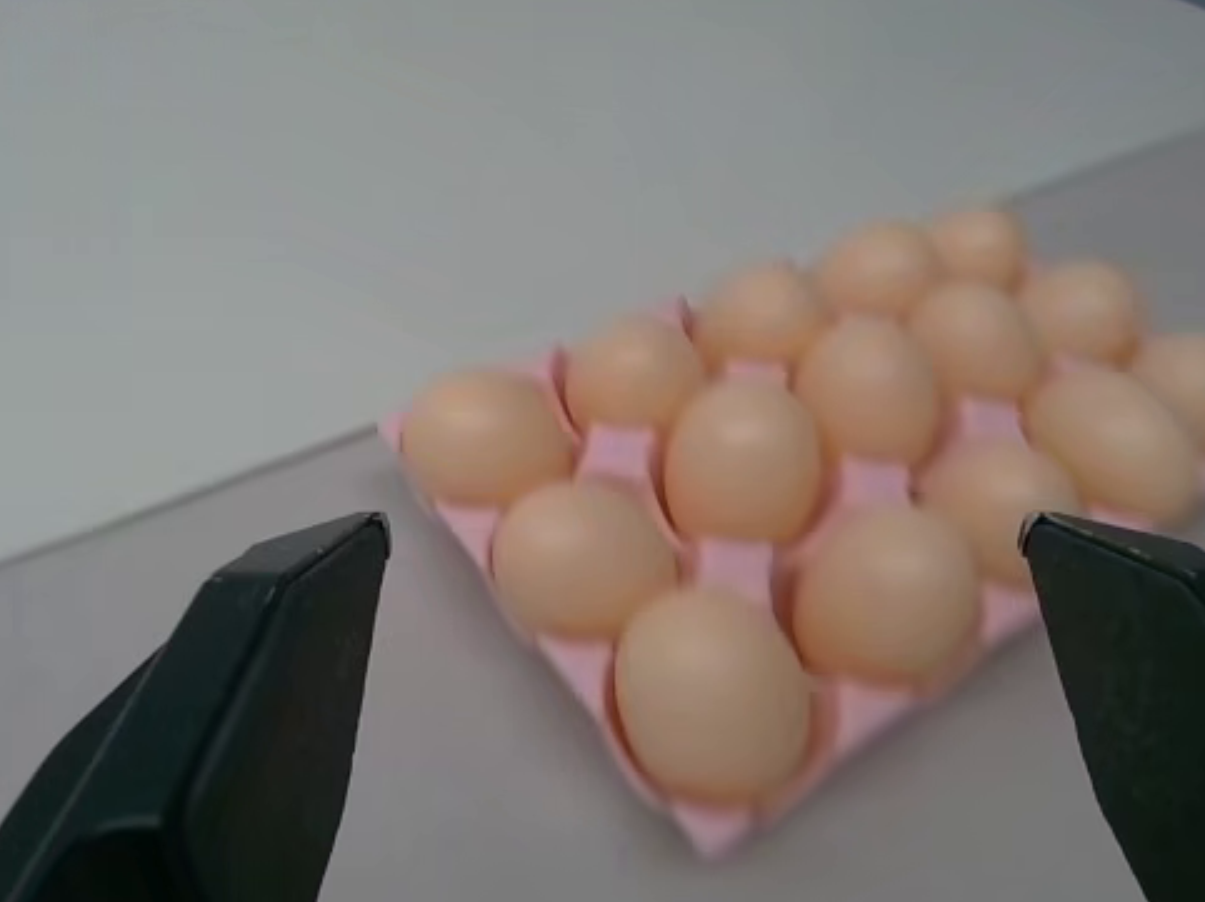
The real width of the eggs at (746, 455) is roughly 1.5 inches.
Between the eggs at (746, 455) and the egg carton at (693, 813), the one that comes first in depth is the egg carton.
